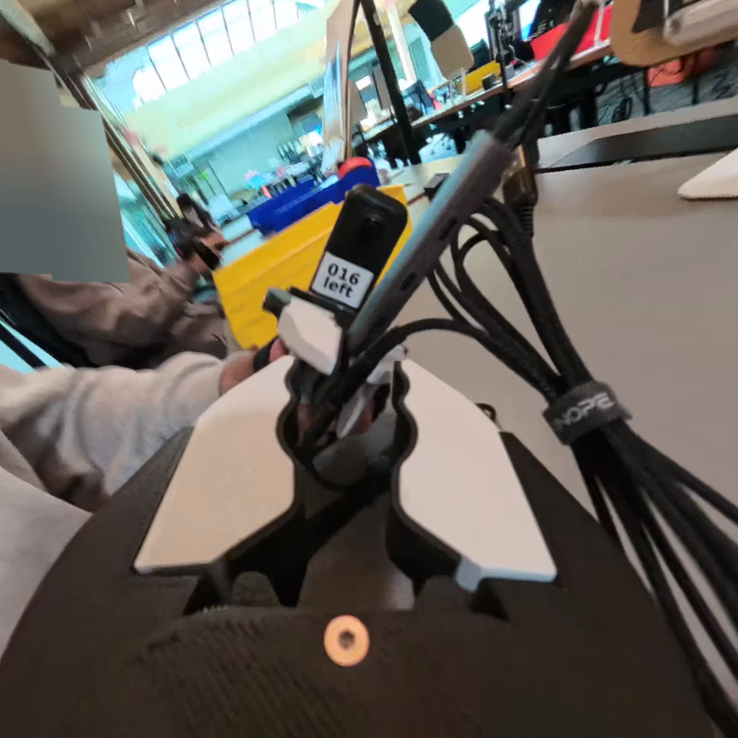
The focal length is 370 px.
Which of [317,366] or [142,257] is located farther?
[142,257]

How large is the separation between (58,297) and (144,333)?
233 millimetres

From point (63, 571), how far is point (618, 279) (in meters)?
0.381

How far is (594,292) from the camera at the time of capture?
0.321 metres

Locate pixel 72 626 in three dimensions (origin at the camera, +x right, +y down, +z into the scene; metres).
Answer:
(-0.044, 0.038, 0.051)

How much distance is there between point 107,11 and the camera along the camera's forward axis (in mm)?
4506

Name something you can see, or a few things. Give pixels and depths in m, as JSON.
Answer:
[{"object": "table", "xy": [649, 323], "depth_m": 0.267}]

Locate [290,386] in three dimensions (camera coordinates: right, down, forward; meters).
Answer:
(-0.024, 0.006, 0.111)

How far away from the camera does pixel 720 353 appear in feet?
0.742

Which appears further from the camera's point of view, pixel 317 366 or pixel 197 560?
pixel 317 366

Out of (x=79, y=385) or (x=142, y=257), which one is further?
(x=142, y=257)

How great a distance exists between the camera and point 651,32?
33.2cm

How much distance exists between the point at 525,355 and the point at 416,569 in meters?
0.072

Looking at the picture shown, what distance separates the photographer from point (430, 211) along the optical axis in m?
0.121

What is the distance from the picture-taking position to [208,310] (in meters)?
1.159

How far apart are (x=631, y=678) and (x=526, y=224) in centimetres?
13.8

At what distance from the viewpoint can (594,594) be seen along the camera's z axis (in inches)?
2.40

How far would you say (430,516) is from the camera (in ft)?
0.237
